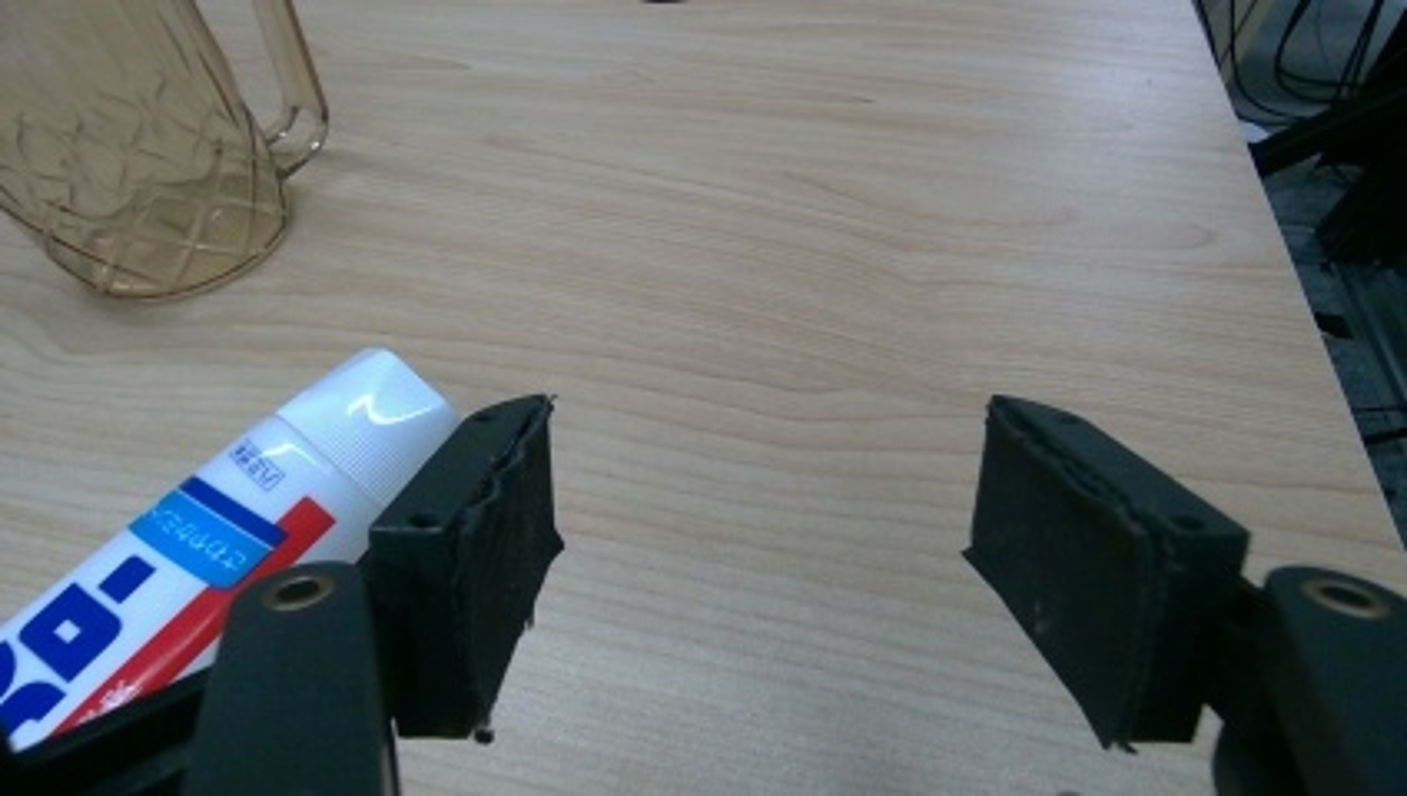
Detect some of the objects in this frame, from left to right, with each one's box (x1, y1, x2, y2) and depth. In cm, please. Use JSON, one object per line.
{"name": "white toothpaste tube", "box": [0, 348, 458, 750], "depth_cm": 12.7}
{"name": "amber glass mug", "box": [0, 0, 329, 298], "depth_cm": 20.2}

